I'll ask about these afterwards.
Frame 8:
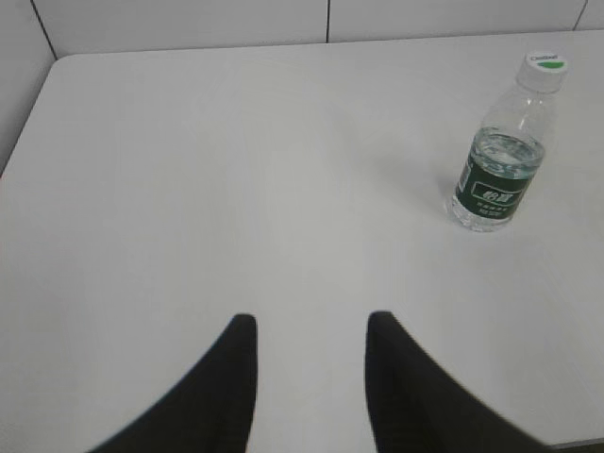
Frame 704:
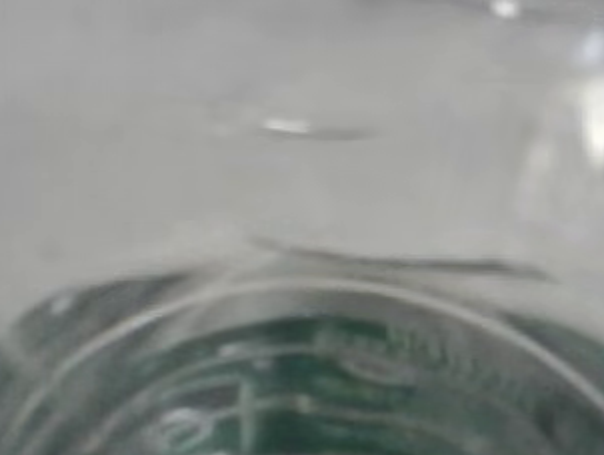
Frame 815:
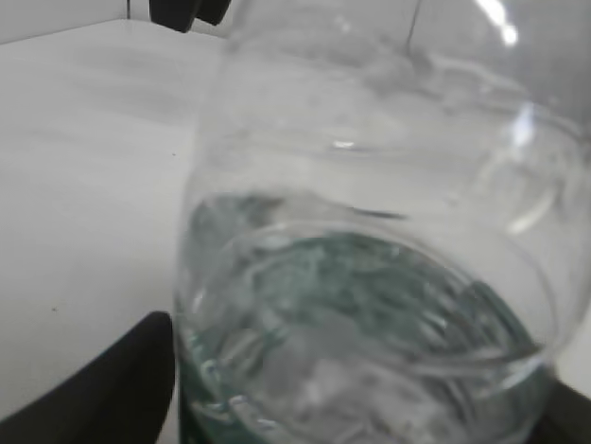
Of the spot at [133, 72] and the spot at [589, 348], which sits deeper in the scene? the spot at [133, 72]
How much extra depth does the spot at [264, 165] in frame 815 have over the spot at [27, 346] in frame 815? approximately 16.6 centimeters
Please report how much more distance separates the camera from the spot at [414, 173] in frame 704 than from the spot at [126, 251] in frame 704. approximately 6.6 centimeters
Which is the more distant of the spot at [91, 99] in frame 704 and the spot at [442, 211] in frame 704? the spot at [91, 99] in frame 704
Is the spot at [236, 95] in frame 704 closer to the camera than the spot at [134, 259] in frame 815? nope
